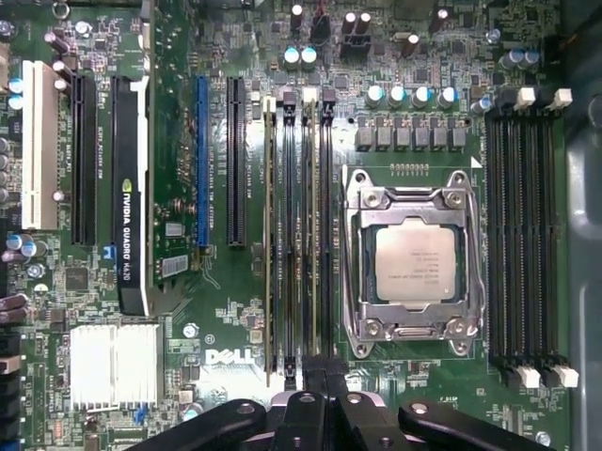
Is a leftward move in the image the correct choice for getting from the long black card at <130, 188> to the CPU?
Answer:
no
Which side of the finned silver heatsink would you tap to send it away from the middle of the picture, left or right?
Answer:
right
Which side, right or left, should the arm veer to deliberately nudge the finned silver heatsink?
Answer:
left
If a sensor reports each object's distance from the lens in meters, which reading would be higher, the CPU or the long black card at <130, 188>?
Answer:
the CPU
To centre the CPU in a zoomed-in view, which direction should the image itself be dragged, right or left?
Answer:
left
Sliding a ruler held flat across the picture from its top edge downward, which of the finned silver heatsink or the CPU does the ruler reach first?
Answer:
the CPU
